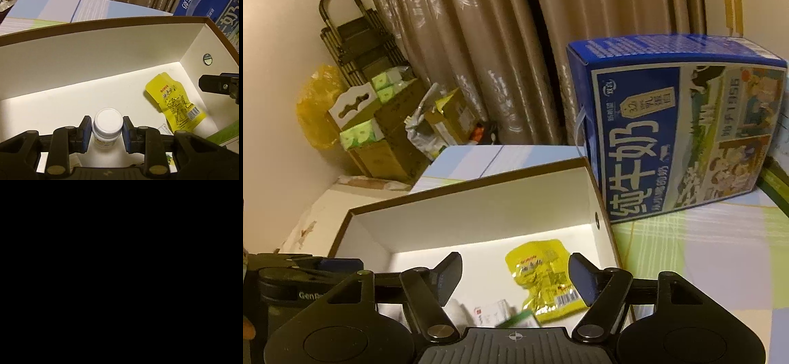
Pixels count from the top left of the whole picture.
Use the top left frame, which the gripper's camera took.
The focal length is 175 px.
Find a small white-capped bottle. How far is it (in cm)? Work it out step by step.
Pixel: (108, 127)
Endpoints: (92, 124), (121, 130)
Span in pixels = sqrt((121 - 92)**2 + (130 - 124)**2) = 30 px
Physical span ~ 2.3 cm
Distance from the camera = focal length * physical span / span in pixels = 175 * 2.3 / 30 = 13.4 cm
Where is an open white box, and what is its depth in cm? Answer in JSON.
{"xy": [70, 59], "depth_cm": 21.0}
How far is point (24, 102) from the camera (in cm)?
23.1
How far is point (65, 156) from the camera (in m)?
0.071
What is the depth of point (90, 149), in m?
0.214
